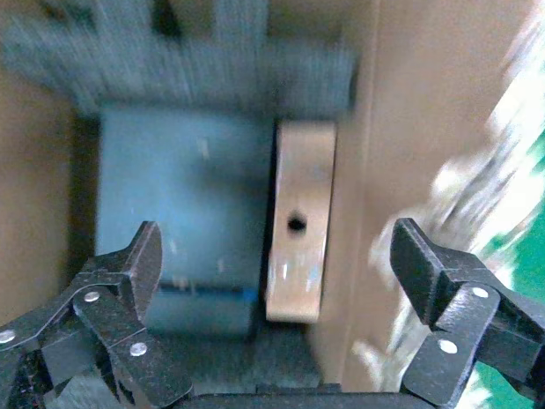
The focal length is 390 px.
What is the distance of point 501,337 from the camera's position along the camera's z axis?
10.0cm

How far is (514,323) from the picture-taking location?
0.335ft

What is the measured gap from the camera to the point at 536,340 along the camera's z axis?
0.314ft

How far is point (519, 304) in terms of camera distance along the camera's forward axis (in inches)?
4.07

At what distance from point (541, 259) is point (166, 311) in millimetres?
341

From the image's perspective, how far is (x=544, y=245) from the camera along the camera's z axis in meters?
0.348

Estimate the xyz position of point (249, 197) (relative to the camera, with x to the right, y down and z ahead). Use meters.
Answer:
(-0.021, -0.006, 0.338)

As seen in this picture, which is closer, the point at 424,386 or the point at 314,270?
the point at 424,386

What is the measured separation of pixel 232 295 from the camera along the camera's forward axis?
351 mm

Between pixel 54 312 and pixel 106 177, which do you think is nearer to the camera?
pixel 54 312

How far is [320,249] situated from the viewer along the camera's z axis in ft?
1.063

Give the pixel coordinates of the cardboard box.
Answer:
[302,234]

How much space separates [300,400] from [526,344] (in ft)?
0.207

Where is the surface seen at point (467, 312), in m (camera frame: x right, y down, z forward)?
(0.049, 0.027, 0.098)

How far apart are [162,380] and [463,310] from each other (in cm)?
7.5

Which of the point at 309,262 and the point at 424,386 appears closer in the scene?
the point at 424,386

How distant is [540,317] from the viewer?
0.099 meters
